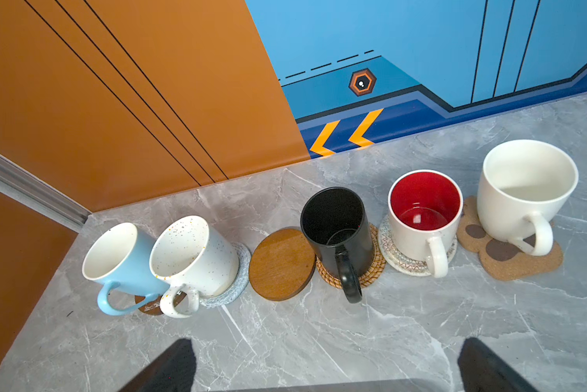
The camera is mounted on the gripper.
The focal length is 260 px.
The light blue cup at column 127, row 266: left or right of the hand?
left
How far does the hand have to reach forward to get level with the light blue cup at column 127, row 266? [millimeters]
223 millimeters
